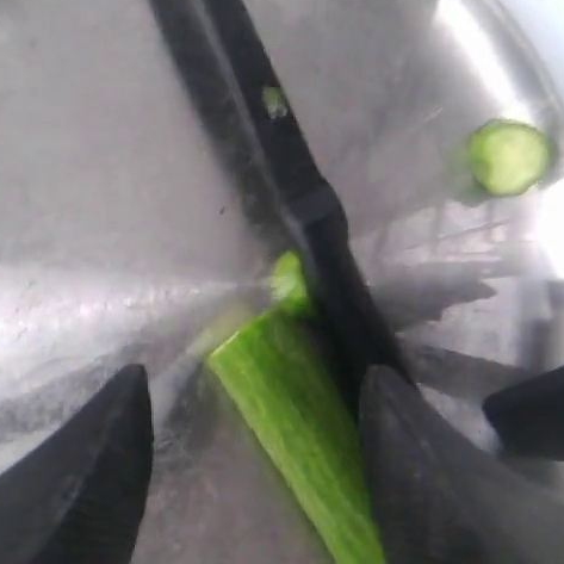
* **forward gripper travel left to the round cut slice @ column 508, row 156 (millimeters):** 109
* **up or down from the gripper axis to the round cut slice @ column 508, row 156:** up
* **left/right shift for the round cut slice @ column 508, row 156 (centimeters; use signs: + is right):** +9.1
